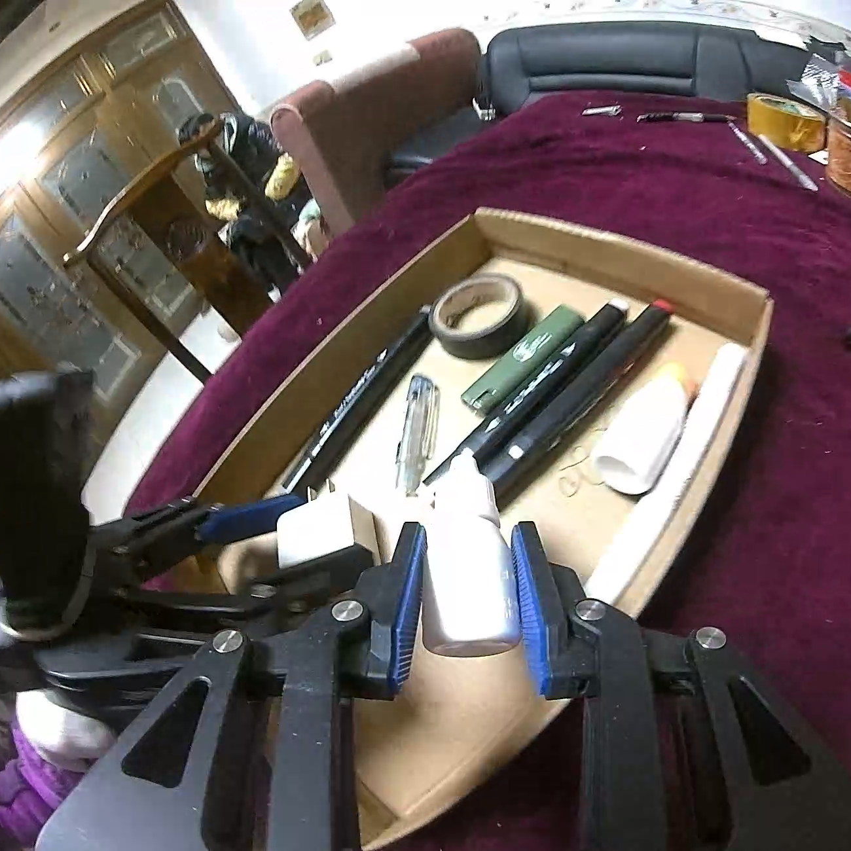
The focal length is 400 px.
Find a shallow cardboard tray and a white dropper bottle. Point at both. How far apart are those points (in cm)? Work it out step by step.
Shallow cardboard tray: at (463, 716), depth: about 13.2 cm
White dropper bottle: at (470, 610), depth: about 9.4 cm
Offset across the image: about 6.9 cm
Depth offset = 13.2 - 9.4 = 3.8 cm
Straight-line distance = sqrt(offset across the image^2 + depth offset^2) = sqrt(6.9^2 + 3.8^2) = 7.9 cm
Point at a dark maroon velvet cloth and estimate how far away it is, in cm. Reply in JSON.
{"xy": [801, 542], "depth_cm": 12.2}
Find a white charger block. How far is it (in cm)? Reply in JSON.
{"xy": [328, 524], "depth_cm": 17.0}
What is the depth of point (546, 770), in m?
0.112
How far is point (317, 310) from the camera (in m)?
0.308
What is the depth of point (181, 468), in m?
0.265
